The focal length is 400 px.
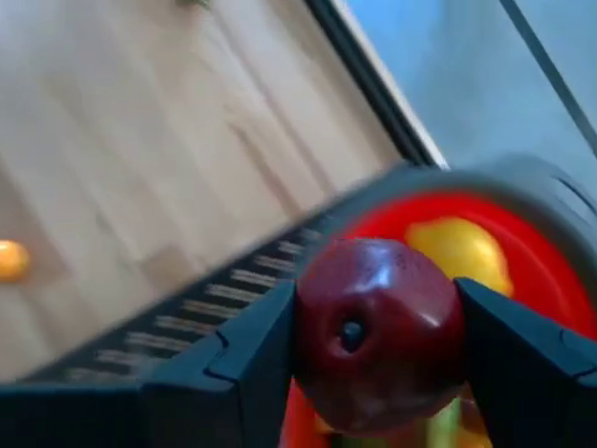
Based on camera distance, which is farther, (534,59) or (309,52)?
(534,59)

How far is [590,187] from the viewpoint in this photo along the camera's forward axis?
1.48 meters

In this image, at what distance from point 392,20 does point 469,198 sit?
1.43 m

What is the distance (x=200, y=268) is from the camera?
14.45 inches

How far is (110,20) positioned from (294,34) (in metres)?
0.17

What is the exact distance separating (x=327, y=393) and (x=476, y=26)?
1774 mm

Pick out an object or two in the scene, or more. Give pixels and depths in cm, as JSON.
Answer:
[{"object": "dark red fruit", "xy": [374, 329], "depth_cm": 8.2}]

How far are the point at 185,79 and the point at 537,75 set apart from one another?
1.63 metres

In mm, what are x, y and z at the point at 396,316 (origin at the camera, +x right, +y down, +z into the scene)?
(20, 19, 82)

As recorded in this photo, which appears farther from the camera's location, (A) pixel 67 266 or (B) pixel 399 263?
(A) pixel 67 266

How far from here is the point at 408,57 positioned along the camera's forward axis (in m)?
1.39

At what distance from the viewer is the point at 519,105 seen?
1481 millimetres

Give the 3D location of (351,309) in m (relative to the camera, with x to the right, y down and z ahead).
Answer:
(0.011, 0.018, 0.085)

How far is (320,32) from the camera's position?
1.403 ft

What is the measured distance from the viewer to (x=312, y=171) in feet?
1.31

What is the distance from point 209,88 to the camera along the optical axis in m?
0.40

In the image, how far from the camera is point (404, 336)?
0.08 meters

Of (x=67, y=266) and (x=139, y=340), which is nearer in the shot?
(x=139, y=340)
